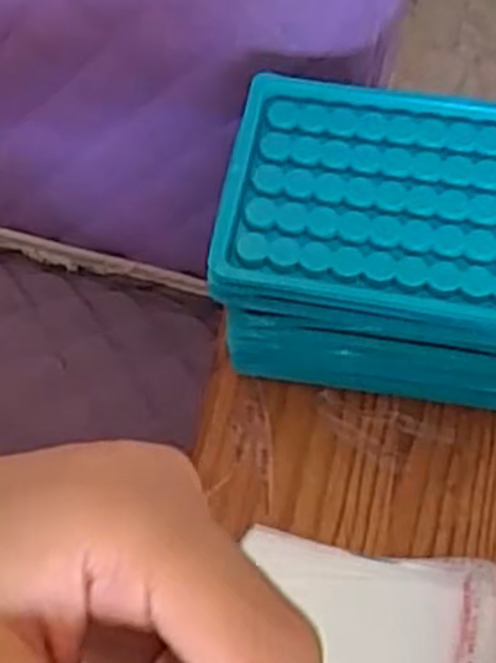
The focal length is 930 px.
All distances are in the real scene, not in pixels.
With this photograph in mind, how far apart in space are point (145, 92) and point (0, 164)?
109 millimetres

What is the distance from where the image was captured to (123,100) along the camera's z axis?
1.388ft

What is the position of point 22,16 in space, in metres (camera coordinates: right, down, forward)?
(-0.097, -0.134, 0.407)

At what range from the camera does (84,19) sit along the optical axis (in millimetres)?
399

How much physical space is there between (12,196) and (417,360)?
0.846 feet

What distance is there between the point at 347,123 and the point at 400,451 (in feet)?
0.436

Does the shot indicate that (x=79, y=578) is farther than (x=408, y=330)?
No

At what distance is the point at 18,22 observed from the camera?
40.9 centimetres

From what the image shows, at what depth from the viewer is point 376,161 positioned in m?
0.354

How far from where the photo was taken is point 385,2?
0.389m

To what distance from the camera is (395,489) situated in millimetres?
372

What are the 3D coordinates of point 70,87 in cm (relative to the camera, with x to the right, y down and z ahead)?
(-8.0, -11.0, 42.8)

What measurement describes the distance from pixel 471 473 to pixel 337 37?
183 millimetres

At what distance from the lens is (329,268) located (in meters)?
0.332

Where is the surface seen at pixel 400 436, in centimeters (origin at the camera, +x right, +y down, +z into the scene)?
(6.3, 4.4, 38.3)

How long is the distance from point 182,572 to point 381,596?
0.229 metres

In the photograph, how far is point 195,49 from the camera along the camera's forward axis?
1.290 feet

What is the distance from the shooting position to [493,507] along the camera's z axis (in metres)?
0.368

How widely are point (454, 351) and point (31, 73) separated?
0.231 m
